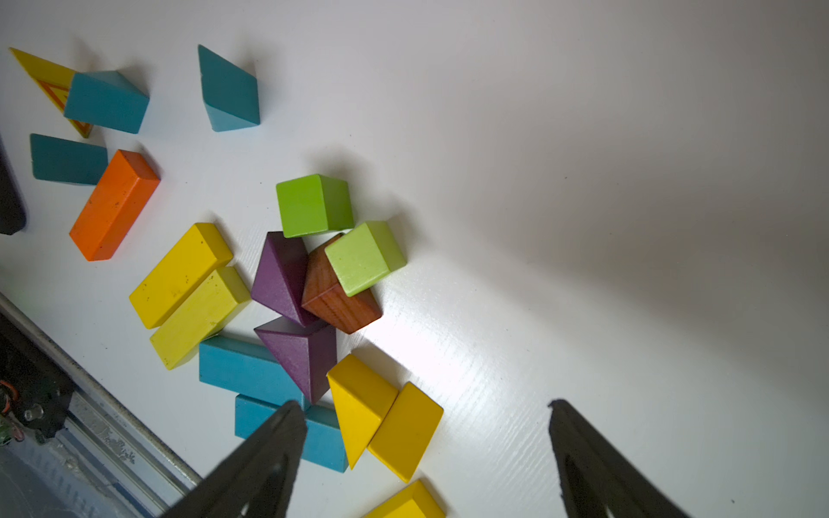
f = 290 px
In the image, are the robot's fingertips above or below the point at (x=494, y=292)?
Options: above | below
below
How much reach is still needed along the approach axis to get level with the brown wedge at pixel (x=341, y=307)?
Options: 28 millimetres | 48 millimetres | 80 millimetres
80 millimetres
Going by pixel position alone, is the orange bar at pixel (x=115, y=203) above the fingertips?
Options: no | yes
yes
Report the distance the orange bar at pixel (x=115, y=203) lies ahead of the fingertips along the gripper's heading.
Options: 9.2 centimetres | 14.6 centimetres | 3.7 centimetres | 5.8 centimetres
14.6 centimetres
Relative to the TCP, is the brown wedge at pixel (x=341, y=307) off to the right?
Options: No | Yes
No
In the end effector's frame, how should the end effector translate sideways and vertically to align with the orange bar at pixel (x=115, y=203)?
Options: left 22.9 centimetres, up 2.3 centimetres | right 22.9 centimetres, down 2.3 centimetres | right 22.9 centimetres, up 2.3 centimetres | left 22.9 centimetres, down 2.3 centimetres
left 22.9 centimetres, up 2.3 centimetres
